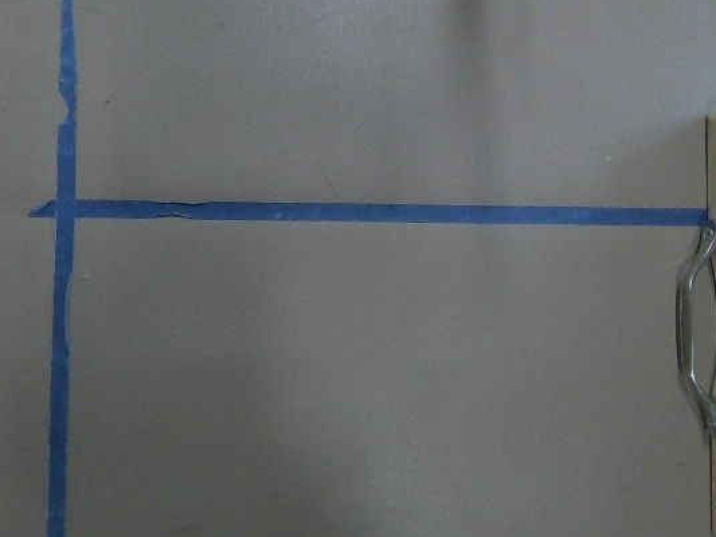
I'd like the distance from the camera to the spot at pixel (x=525, y=487). Use millimeters. Don't use digits.
=> Three hundred forty-seven millimetres
camera to the spot at pixel (x=129, y=355) distance pls
Use millimeters. Don't use digits.
=> Three hundred thirty-one millimetres
At what distance from the camera does the spot at pixel (x=324, y=152) appear? Use millimeters. Don't use digits.
=> Three hundred thirty-seven millimetres
Can you tell how far the spot at pixel (x=653, y=47) is from the camera? Use millimeters. Don't use digits.
=> Three hundred fifty millimetres
how far the spot at pixel (x=324, y=152) from the spot at pixel (x=525, y=487)
Use millimeters. Don't use digits.
=> Two hundred fifteen millimetres
what is distance of the spot at pixel (x=306, y=113) to the camera
Use millimeters. Don't use digits.
=> Three hundred thirty-six millimetres
Find the distance between the spot at pixel (x=169, y=365) and the camera. Use millimeters. Don't use digits.
=> Three hundred thirty-two millimetres
Camera-to-spot at pixel (x=676, y=392) range? Use millimeters. Don't use digits.
=> Three hundred fifty-three millimetres
